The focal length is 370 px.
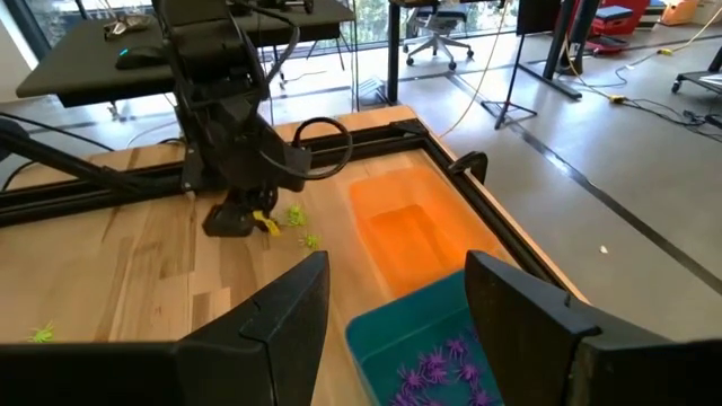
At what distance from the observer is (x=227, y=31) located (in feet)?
1.140

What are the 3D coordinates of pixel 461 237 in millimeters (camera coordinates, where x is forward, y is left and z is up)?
(513, -131, -49)

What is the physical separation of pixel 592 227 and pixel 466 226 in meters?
1.534

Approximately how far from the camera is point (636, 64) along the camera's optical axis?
3.321 metres

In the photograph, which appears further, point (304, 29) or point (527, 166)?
point (527, 166)

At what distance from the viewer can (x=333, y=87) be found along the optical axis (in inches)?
118.13

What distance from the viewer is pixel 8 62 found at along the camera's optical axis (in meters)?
2.637

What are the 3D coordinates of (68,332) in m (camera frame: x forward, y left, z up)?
(0.410, 0.340, -0.147)

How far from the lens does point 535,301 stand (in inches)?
2.83

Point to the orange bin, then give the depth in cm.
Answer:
(407, 230), 52.7 cm

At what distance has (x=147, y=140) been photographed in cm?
235.9

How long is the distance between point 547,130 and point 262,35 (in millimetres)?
2152

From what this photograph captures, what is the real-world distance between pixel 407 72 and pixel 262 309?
11.159 feet

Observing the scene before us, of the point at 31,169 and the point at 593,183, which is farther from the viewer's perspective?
the point at 593,183

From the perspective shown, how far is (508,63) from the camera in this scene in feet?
10.965

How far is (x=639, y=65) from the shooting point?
3293mm

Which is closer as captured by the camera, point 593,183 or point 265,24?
point 265,24

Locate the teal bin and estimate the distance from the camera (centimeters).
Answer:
[388,332], 38.0 centimeters

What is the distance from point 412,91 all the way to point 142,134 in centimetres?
198.6
